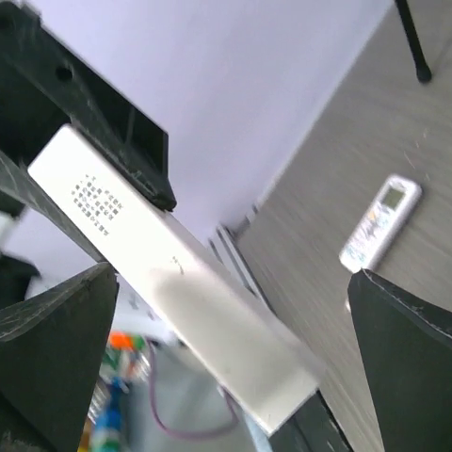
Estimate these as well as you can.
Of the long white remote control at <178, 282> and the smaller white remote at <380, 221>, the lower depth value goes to the long white remote control.
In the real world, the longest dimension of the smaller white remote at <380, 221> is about 13.3 cm.
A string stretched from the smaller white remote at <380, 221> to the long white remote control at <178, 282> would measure 40.0 cm.
